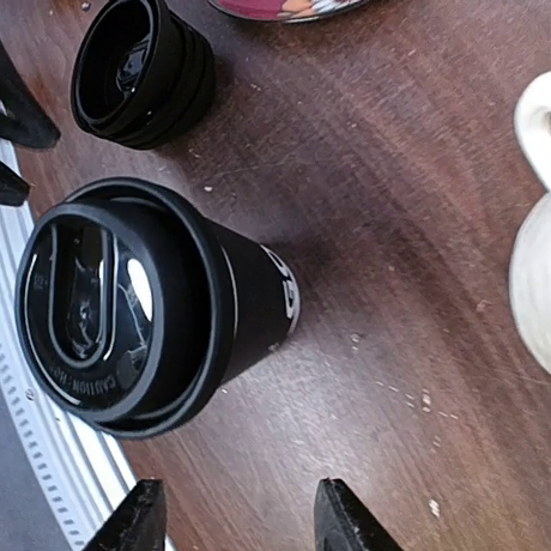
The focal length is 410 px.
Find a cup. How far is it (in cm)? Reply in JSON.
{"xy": [146, 304], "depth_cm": 10.9}
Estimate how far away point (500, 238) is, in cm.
16.5
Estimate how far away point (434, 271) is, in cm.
18.1
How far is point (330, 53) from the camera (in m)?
0.205
